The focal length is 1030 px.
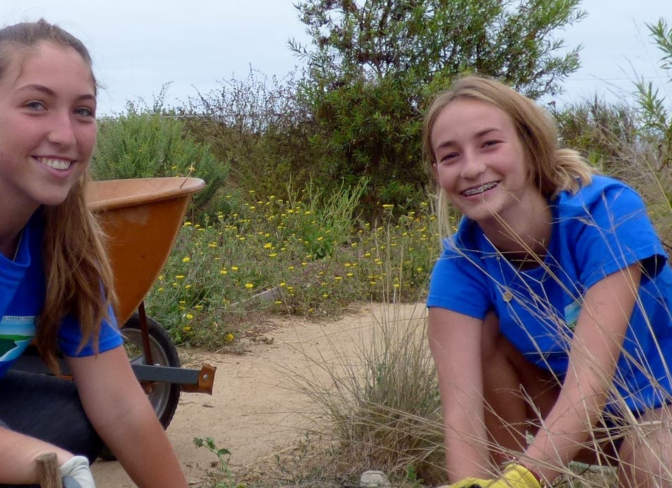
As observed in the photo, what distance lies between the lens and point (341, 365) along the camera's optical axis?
4.23 meters

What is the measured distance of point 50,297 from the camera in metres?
2.01

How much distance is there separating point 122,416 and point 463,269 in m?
0.90

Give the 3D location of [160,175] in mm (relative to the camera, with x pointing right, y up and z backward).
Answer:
(-1376, 539, -8045)

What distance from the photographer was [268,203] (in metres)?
8.69

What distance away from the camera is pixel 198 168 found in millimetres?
8136

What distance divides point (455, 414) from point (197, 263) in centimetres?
348

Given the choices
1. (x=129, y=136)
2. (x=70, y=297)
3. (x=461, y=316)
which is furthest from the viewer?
(x=129, y=136)

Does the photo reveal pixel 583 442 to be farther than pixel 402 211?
No

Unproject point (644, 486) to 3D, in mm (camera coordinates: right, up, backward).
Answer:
(606, -480, -2072)

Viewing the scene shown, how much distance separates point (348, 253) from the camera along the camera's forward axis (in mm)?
7271

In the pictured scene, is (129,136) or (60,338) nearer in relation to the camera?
(60,338)

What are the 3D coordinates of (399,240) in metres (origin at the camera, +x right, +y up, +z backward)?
(0.45, 0.02, -7.54)

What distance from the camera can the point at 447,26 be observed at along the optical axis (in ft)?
28.7

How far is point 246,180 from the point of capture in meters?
9.98

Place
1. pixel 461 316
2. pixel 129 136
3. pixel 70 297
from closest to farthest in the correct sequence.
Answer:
pixel 70 297
pixel 461 316
pixel 129 136

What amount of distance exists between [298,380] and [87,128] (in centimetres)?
198

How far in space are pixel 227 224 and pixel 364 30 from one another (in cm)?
234

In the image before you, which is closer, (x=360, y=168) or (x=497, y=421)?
(x=497, y=421)

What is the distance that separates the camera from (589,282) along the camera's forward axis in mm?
2262

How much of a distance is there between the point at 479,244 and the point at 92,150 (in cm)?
98

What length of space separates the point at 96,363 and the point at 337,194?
6.72 meters

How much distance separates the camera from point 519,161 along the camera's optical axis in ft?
7.74
